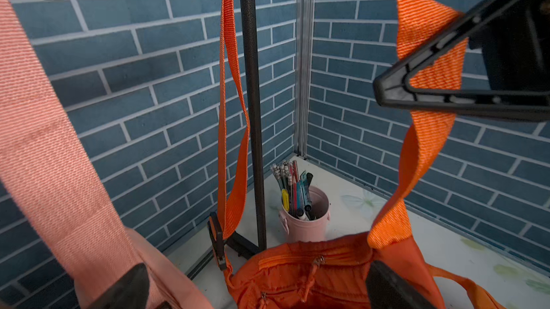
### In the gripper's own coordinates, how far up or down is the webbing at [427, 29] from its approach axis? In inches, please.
up by 3.3

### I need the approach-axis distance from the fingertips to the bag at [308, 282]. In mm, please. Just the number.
92

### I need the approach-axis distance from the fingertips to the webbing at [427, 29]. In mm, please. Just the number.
59

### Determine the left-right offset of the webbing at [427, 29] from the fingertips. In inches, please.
right by 3.3

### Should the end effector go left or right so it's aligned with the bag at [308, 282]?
right

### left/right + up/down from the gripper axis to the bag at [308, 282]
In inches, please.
right by 2.2 / down by 6.3

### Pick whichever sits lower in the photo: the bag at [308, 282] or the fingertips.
the bag at [308, 282]

